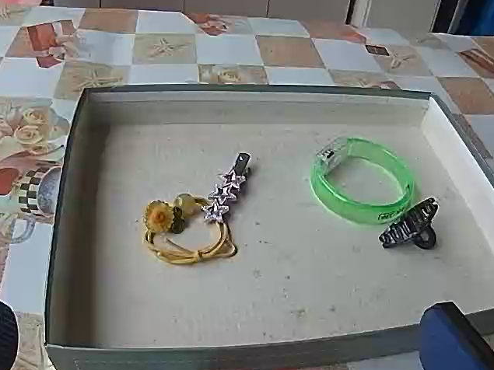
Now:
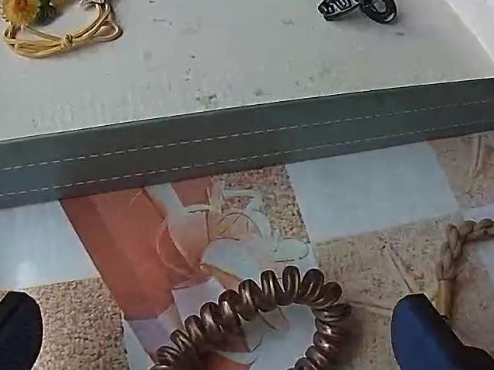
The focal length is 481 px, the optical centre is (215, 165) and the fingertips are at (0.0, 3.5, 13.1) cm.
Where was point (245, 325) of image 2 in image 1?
out of view
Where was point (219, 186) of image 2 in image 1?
out of view
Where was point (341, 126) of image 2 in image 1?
[387, 341]
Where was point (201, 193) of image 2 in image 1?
out of view
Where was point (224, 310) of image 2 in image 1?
out of view
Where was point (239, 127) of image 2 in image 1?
[319, 348]
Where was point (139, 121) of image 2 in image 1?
[255, 344]
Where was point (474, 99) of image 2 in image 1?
[484, 319]
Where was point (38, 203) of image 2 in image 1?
out of view
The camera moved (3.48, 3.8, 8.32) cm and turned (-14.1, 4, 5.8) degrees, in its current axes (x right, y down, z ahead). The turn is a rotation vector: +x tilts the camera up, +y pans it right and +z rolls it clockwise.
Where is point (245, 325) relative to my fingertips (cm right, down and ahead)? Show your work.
In image 1: out of view, so can't triangulate
Estimated depth ≈ 13.9 cm
Right of the camera ≈ 0.9 cm
Down from the camera ≈ 4.8 cm
From the fingertips = (right, down, depth) − fingertips = (0.9, 4.8, 13.9) − (0.0, 3.5, 13.1) = (0.9, 1.3, 0.8) cm
Between the fingers? maybe
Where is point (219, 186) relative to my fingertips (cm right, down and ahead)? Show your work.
In image 1: out of view, so can't triangulate
Estimated depth ≈ 16.7 cm
Right of the camera = (x − centre x) × depth / focal length = (219 − 215) × 16.7 / 481 = 0.1 cm
Down from the camera = (y − centre y) × depth / focal length = (186 − 165) × 16.7 / 481 = 0.7 cm
From the fingertips = (right, down, depth) − fingertips = (0.1, 0.7, 16.7) − (0.0, 3.5, 13.1) = (0.1, -2.8, 3.6) cm
Between the fingers? no
